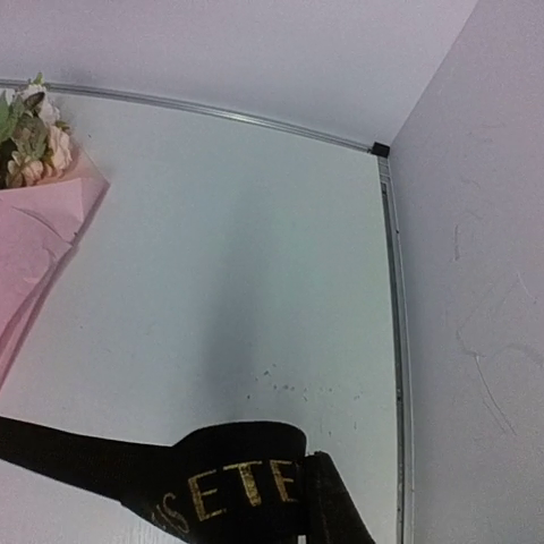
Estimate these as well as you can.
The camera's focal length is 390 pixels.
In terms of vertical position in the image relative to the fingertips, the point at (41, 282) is further up.
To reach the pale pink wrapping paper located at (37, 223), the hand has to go left.
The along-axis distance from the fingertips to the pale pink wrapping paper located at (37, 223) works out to 294mm.
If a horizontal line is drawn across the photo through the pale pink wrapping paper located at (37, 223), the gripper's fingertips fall below it.
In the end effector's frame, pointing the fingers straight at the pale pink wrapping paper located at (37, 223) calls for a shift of 296mm to the left and 28mm down.
